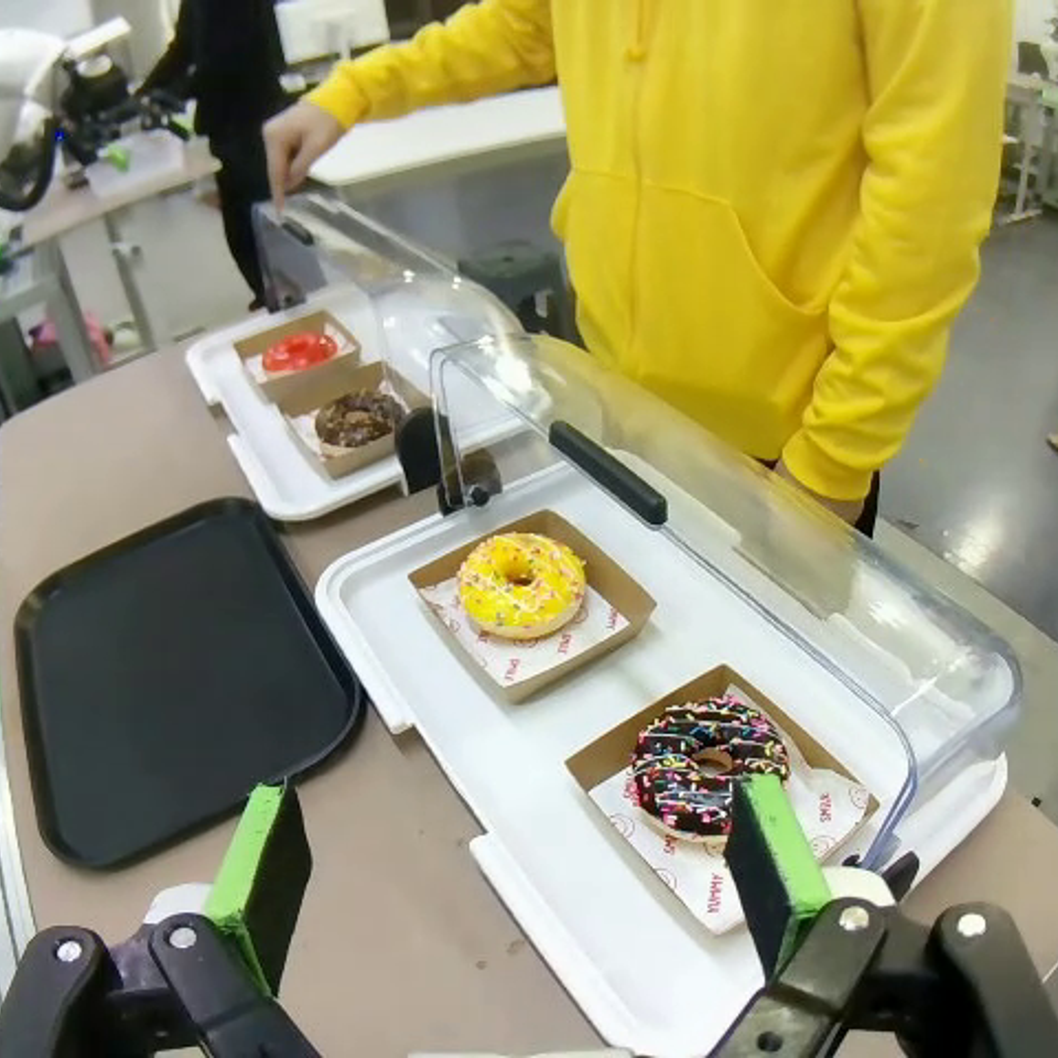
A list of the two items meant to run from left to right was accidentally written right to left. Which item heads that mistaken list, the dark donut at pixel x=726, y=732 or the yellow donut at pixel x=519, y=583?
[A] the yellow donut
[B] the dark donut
[B] the dark donut
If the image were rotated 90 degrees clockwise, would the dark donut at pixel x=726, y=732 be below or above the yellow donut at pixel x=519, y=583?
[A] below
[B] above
[A] below
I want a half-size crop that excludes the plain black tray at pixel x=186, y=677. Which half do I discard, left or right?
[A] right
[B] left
[B] left
